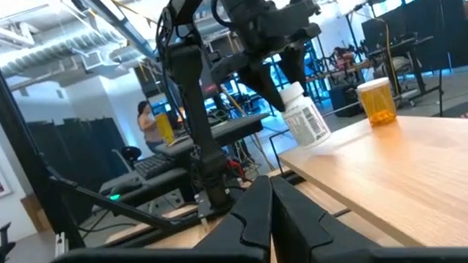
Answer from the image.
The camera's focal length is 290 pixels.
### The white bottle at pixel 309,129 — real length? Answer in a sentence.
The longest side of the white bottle at pixel 309,129 is approximately 9.1 centimetres.

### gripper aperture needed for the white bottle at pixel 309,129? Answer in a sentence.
The white bottle at pixel 309,129 has a width of 4.9 centimetres.

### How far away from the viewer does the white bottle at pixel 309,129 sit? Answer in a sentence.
The camera sees the white bottle at pixel 309,129 at a depth of 42.1 centimetres.

